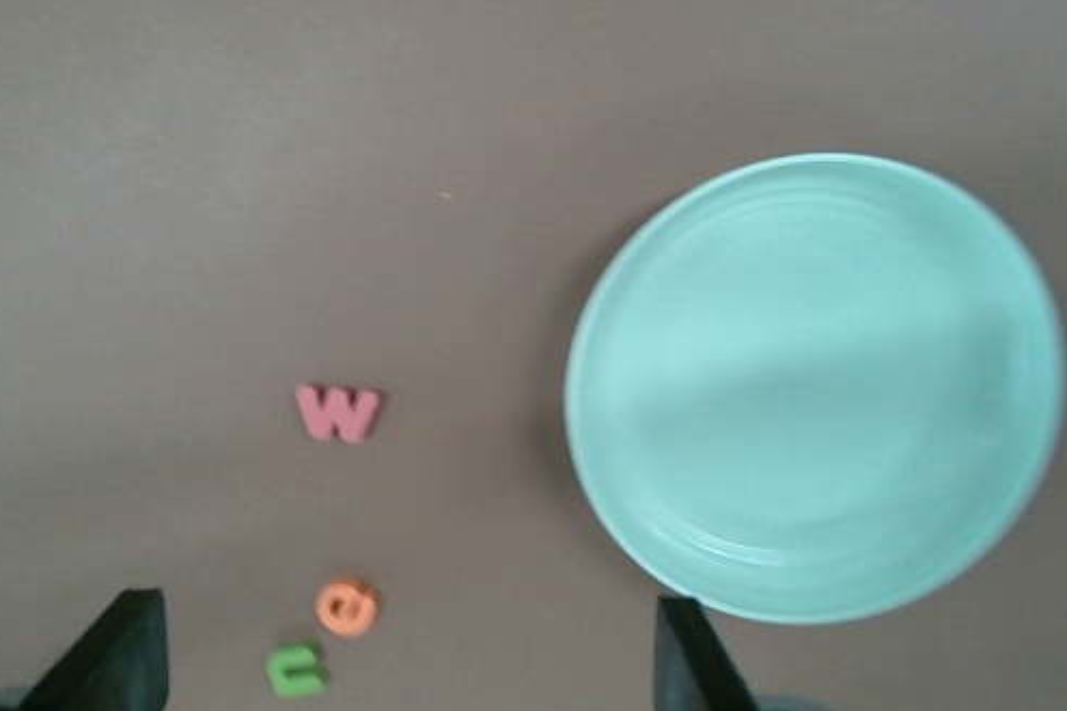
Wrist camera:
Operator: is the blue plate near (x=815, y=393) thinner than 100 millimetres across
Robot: No
